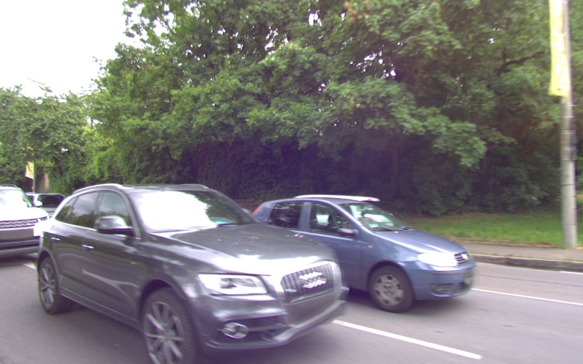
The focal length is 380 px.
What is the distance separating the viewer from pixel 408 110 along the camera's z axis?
11068 mm

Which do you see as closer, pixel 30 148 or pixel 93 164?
pixel 93 164

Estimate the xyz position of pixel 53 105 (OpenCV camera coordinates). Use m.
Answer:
(-22.95, -7.19, 36.38)

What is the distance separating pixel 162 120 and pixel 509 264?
1790 cm

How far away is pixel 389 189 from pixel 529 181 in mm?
5899

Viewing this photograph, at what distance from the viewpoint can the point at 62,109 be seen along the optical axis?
1476 inches

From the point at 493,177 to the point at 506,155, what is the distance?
1096mm

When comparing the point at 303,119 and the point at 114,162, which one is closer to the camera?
the point at 303,119

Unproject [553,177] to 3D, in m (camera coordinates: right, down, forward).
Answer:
(11.44, -0.19, 17.10)

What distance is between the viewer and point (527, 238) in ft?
37.1

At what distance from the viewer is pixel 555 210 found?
17926 mm

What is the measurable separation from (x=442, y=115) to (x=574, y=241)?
4.80 metres

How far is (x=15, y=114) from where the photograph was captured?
3347 cm

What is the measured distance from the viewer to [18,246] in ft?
27.1

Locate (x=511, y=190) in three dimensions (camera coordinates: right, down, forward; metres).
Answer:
(9.25, 0.34, 16.44)

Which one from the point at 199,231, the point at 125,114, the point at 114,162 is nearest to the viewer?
the point at 199,231

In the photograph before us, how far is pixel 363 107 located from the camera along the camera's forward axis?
11830mm

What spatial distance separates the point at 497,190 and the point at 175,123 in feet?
50.7

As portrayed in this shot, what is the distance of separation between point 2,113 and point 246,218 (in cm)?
4048

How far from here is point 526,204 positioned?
1678 centimetres

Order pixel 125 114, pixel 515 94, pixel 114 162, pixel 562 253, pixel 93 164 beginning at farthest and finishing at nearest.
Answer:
pixel 93 164 > pixel 114 162 > pixel 125 114 > pixel 515 94 > pixel 562 253

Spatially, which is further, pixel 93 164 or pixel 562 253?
pixel 93 164

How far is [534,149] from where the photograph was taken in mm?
18397
